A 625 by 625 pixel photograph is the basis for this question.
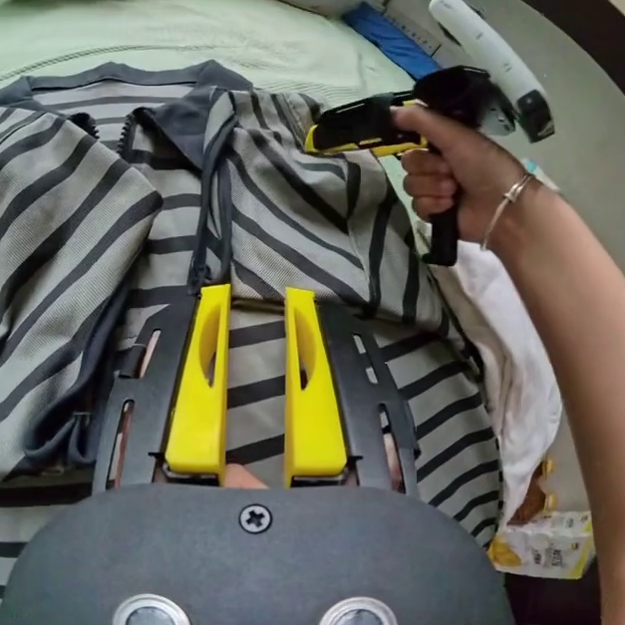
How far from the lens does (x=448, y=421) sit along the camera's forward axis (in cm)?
21.6

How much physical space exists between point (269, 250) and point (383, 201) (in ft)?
0.388

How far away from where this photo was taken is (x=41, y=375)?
0.092 metres

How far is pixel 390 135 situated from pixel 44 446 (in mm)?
266

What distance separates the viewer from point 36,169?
0.330 ft

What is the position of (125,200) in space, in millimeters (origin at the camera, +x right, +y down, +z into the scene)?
(-111, -69, 135)

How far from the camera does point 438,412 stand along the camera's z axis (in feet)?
0.702

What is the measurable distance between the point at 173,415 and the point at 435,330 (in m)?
0.218

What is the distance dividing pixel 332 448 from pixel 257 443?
0.096 m

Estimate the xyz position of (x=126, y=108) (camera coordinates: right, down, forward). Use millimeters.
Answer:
(-158, -187, 171)

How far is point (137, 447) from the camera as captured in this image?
0.186 ft

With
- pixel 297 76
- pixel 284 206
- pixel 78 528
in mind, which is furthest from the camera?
pixel 297 76

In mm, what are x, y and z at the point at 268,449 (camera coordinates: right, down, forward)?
(-23, 79, 150)

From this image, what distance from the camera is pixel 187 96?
0.199 meters

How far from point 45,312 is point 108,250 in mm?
51

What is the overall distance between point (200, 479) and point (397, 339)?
18.4 cm

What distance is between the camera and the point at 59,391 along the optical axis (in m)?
0.095

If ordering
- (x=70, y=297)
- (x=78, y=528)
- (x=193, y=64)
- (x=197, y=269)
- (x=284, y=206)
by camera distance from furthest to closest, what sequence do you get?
(x=193, y=64) → (x=284, y=206) → (x=197, y=269) → (x=70, y=297) → (x=78, y=528)

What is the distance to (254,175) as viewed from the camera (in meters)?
0.189

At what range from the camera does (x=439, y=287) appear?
273 mm

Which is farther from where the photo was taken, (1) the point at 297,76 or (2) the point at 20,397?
(1) the point at 297,76

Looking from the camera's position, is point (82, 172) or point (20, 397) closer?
point (20, 397)
